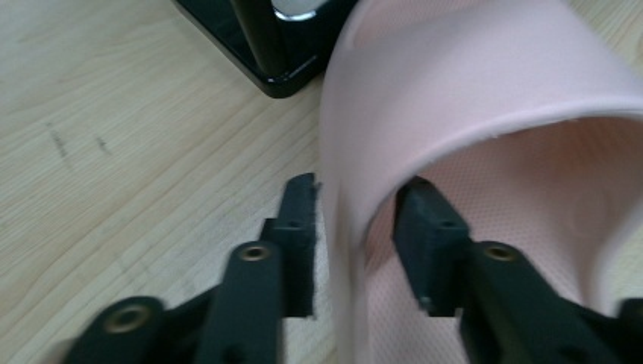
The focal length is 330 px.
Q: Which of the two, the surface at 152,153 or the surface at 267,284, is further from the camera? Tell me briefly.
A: The surface at 152,153, by depth.
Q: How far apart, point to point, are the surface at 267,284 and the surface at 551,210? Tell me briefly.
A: My estimate is 12.5 cm.
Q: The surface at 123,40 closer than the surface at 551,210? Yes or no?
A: no
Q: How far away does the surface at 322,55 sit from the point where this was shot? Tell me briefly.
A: Maybe 17.8 cm.
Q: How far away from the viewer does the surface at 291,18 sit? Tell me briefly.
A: Looks like 18.6 cm.
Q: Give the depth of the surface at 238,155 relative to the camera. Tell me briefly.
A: That's 17.4 cm.
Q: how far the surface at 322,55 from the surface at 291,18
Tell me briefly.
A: Best guess: 3.0 cm.
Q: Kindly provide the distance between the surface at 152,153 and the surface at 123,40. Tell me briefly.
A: Roughly 9.3 cm in a straight line.
